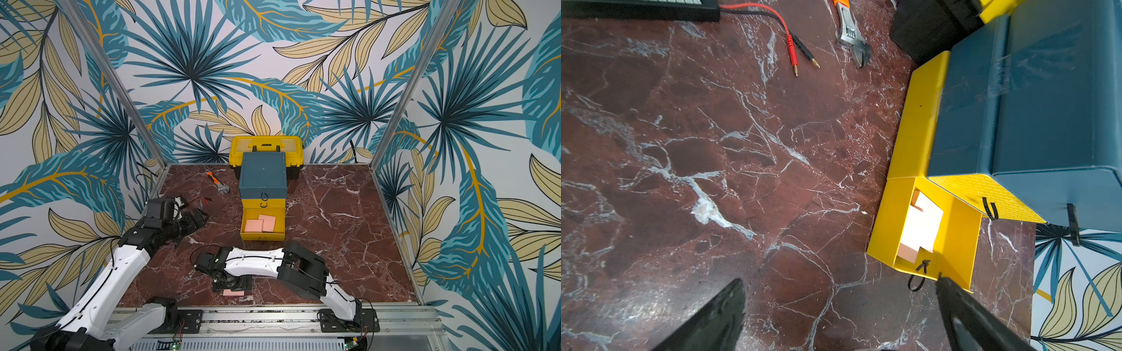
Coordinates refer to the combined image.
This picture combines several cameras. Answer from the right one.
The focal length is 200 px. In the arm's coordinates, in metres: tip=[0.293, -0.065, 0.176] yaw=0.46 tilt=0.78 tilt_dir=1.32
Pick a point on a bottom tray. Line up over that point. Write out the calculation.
Bottom tray: pixel (895, 213)
Where the gripper would land: (766, 232)
Gap right in the image ≈ 0.163 m
Gap up in the image ≈ 0.016 m
Image right, in the arm's axes = (cos(yaw), sin(yaw)) = (cos(0.46), sin(0.46)) = (0.896, 0.444)
Image up, in the arm's axes = (-sin(yaw), cos(yaw)) = (-0.444, 0.896)
Move = gap right × image right + gap up × image up = 0.163 × (0.896, 0.444) + 0.016 × (-0.444, 0.896) = (0.139, 0.087) m
Goal = tip + move = (0.293, -0.065) + (0.139, 0.087) = (0.432, 0.022) m
Distance to move = √(0.139² + 0.087²) = 0.164 m
Lined up to begin with (within 0.02 m)? 0.164 ≥ 0.02, so no
